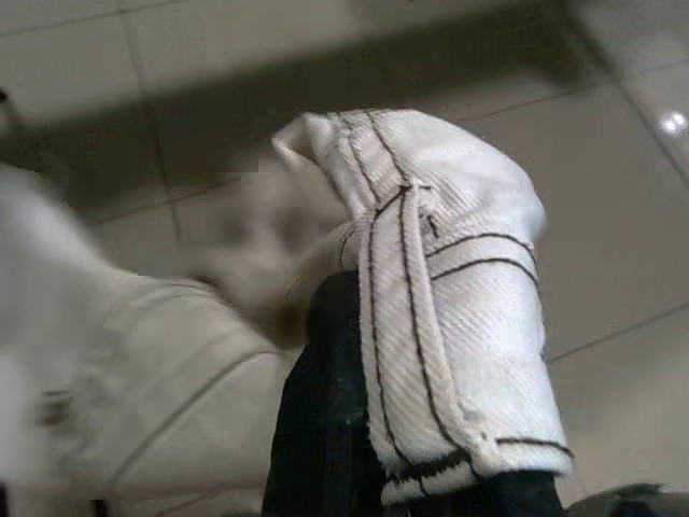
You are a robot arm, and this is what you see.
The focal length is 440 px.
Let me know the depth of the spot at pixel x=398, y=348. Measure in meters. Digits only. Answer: 0.06
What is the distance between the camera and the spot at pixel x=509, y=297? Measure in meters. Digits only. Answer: 0.07
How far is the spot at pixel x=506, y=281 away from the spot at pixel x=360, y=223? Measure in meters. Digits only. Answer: 0.03
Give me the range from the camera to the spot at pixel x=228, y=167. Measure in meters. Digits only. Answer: 0.93
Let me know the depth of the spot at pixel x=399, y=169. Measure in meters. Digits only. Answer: 0.09
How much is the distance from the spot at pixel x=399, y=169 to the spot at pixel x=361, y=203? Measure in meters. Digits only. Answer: 0.01
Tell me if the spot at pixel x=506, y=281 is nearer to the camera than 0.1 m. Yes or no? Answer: yes
